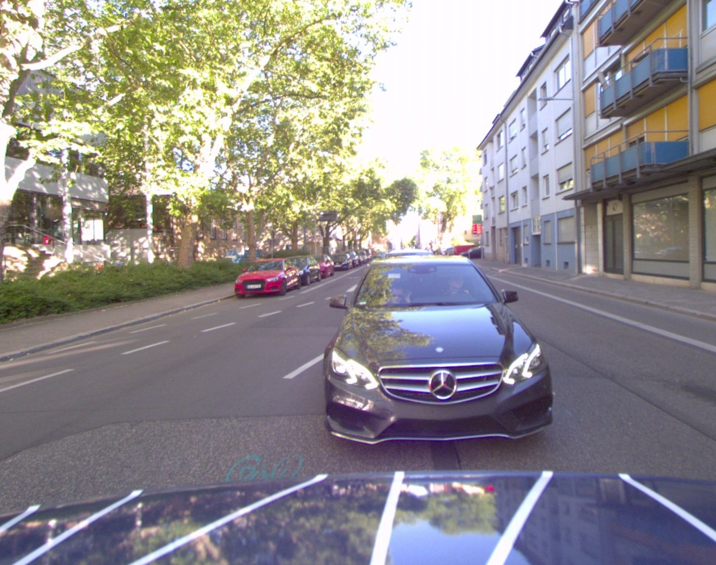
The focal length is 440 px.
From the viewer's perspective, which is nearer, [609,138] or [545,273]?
[609,138]

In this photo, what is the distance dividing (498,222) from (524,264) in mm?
9526

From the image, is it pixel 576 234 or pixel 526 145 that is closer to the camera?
pixel 576 234

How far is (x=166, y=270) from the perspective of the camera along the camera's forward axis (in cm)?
1945

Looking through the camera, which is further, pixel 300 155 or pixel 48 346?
pixel 300 155

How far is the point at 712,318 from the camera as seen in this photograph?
8.74 meters

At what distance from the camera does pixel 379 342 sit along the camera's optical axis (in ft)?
12.3

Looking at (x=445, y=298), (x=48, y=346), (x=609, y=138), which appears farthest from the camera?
(x=609, y=138)

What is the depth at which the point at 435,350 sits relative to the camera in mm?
3577

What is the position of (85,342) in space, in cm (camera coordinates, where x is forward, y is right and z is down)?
(984, -558, 121)

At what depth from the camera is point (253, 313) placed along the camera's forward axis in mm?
13003

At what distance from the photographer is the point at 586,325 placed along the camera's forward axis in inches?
350

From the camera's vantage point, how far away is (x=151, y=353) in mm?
8355

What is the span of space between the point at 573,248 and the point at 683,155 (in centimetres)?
992

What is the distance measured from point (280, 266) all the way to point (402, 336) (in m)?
15.3

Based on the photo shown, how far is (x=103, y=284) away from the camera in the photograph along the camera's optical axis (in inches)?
573

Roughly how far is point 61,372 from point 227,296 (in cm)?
1046

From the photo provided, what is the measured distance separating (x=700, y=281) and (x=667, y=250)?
13.9 feet

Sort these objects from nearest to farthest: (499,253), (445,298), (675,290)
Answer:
(445,298)
(675,290)
(499,253)

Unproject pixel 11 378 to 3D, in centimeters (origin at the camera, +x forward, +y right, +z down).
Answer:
(734, -519, 141)

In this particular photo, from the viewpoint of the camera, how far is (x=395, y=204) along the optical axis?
212 ft

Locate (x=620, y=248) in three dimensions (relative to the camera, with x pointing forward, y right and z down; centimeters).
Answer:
(1681, 1078, -138)

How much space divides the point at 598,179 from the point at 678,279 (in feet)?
14.7
